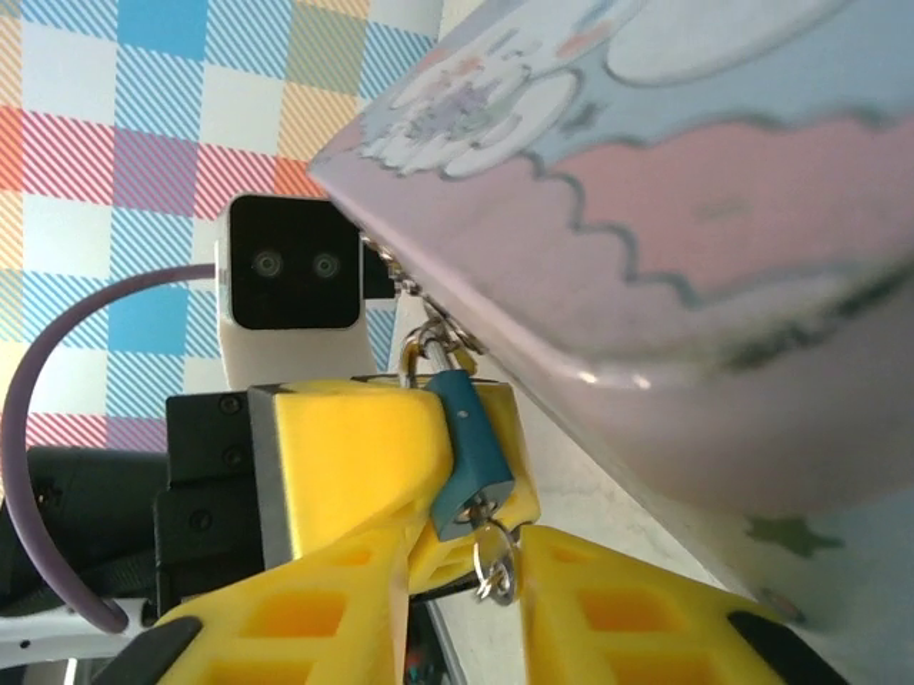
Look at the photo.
From the viewpoint of this photo, the small blue padlock at (480, 481) is 9 cm away.
To aim the arm at the small blue padlock at (480, 481), jog it 0 cm right and 1 cm up.
